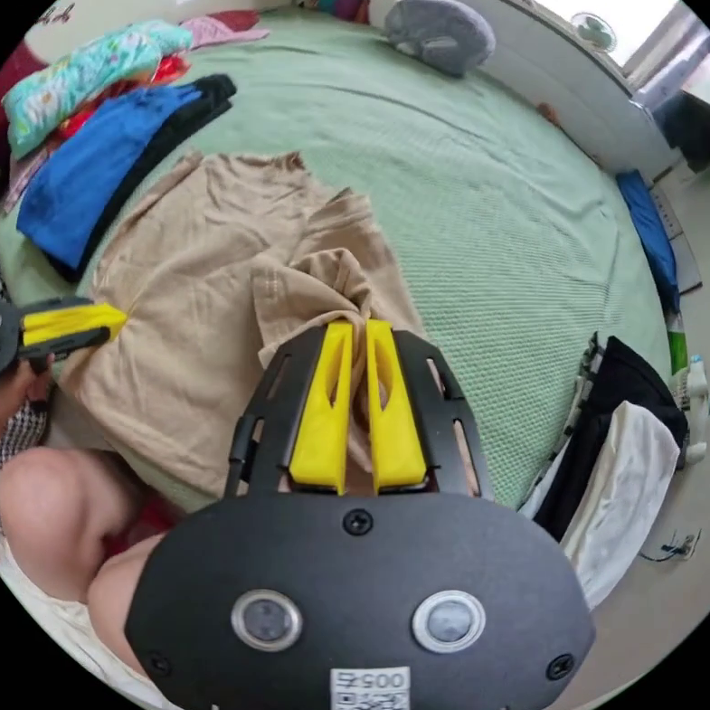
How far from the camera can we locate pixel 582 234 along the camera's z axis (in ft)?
1.207

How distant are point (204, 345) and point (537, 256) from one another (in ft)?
1.515

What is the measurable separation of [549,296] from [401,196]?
0.257 m

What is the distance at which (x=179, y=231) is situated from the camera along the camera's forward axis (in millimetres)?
230

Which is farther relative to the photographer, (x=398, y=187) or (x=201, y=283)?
(x=398, y=187)

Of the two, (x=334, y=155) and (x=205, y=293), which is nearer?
(x=205, y=293)

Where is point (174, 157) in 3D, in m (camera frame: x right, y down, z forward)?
(-0.267, -0.272, 0.234)

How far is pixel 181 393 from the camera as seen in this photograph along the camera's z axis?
208mm

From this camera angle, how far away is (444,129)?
1.156 feet

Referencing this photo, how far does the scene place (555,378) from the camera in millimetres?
262

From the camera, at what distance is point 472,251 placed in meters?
0.284

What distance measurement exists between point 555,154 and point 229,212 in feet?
3.067

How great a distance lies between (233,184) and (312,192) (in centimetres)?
10.4

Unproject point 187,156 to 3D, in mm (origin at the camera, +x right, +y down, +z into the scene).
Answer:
(-240, -267, 235)

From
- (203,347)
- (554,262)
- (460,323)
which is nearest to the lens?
(203,347)

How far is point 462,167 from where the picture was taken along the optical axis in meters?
0.324

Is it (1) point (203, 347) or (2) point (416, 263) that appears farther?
(2) point (416, 263)

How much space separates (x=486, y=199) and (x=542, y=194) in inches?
7.80

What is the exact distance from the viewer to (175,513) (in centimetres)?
18.5

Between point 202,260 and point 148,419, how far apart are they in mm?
172

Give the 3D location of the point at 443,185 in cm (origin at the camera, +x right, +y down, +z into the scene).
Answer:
(13.1, -24.8, 30.4)

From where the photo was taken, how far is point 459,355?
0.251m

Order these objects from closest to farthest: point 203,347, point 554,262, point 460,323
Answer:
point 203,347
point 460,323
point 554,262
